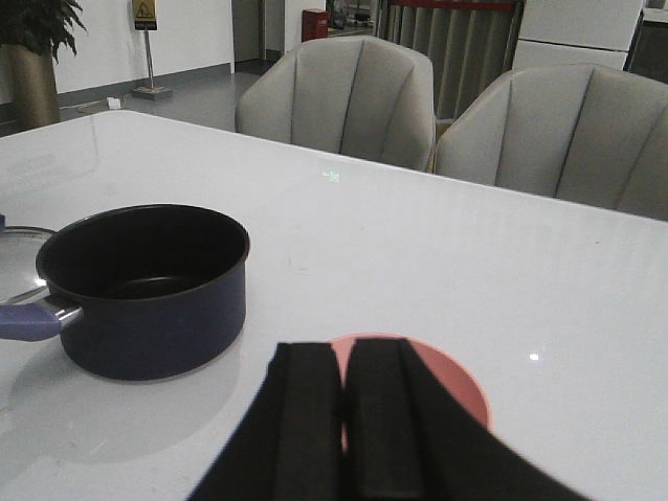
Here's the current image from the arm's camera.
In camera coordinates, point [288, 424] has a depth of 3.3 in.
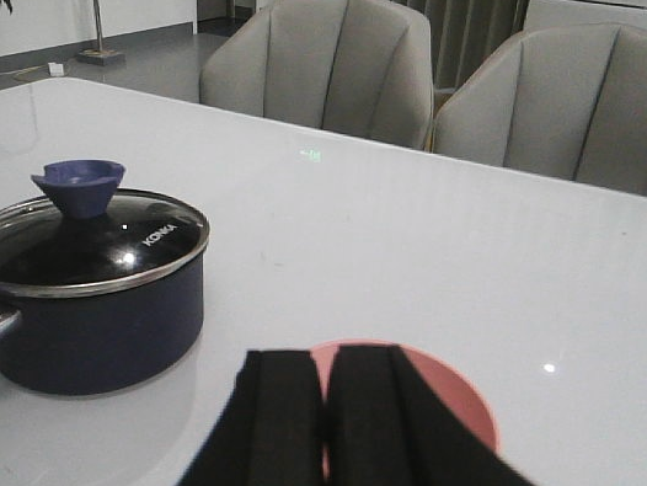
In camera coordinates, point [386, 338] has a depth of 19.9 in.
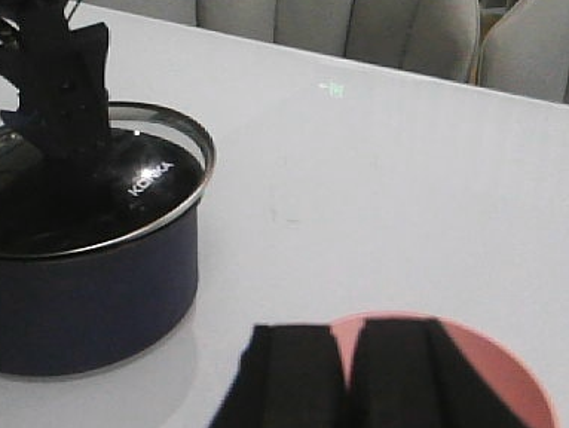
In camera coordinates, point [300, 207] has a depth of 24.3 in.
